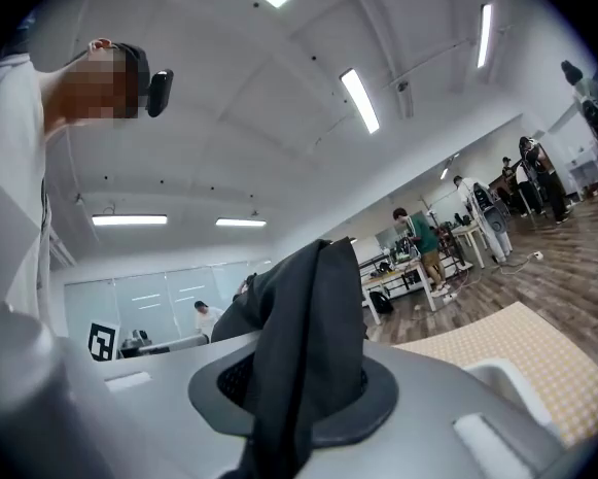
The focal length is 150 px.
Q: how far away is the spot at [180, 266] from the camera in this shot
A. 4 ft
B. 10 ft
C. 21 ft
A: B
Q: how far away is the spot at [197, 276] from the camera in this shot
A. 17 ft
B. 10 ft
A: B
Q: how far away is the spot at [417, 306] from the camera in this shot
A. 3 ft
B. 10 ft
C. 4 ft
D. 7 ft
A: D
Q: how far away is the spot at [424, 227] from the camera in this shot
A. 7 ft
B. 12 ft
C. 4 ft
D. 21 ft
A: A
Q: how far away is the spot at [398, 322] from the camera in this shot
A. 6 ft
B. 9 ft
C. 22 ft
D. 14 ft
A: A
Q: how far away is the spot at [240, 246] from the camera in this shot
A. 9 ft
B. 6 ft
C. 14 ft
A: C
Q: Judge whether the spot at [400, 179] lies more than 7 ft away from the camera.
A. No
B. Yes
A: B
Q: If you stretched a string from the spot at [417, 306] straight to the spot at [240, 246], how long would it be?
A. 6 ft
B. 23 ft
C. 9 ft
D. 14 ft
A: D
